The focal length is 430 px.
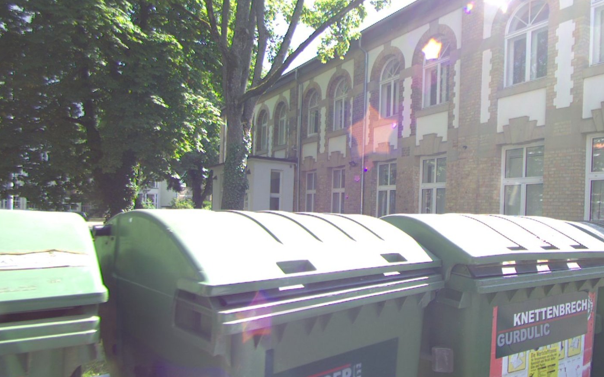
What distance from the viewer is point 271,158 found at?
19.2 meters

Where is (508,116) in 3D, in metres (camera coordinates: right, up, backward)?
(5.05, 1.70, -10.19)

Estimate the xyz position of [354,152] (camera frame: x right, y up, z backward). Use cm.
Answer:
(194, 126, -1560)

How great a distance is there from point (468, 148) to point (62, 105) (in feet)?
45.4

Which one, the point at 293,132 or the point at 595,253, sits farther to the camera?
the point at 293,132

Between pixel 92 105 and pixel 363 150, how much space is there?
1045 cm

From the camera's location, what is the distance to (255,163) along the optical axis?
1880cm

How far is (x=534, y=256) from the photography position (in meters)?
2.10

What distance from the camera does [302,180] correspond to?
1936 centimetres

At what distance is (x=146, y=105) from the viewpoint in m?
13.8

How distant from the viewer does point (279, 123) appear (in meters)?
22.2

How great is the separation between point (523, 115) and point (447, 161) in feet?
8.08

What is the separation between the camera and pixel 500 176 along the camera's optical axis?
10694mm

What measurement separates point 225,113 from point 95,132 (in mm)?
7447

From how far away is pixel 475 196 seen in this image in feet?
36.1

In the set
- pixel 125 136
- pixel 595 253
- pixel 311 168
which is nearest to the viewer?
pixel 595 253

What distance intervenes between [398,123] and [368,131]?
5.04 ft

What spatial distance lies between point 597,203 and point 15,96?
55.0ft

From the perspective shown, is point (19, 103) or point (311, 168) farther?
point (311, 168)

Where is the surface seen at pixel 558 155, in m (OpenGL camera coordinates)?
(5.74, 0.72, -9.19)

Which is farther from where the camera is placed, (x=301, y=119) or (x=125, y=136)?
(x=301, y=119)

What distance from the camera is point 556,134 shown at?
364 inches

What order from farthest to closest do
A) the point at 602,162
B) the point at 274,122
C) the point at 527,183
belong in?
the point at 274,122, the point at 527,183, the point at 602,162
